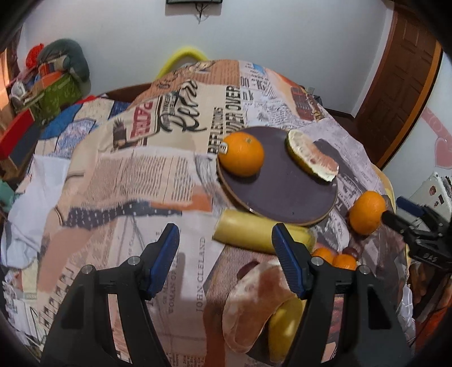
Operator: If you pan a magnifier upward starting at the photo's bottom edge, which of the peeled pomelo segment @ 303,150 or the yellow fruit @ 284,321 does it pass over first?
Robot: the yellow fruit
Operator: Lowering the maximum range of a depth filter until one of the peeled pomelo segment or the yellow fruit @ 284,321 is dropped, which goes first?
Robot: the peeled pomelo segment
